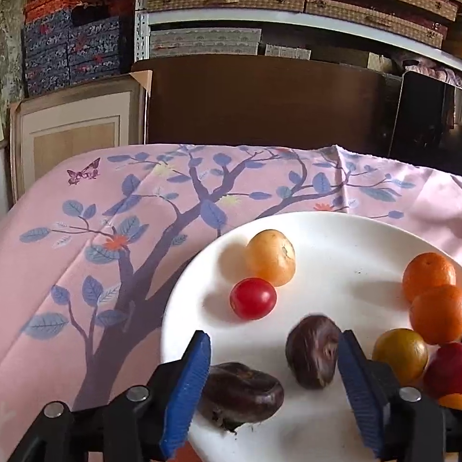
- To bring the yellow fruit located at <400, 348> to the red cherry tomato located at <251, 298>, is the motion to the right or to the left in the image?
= left
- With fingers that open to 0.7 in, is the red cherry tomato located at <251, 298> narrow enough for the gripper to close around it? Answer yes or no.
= No
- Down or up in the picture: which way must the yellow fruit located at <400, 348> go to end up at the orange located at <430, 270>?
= up
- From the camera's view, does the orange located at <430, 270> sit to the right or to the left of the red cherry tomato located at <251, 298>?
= right
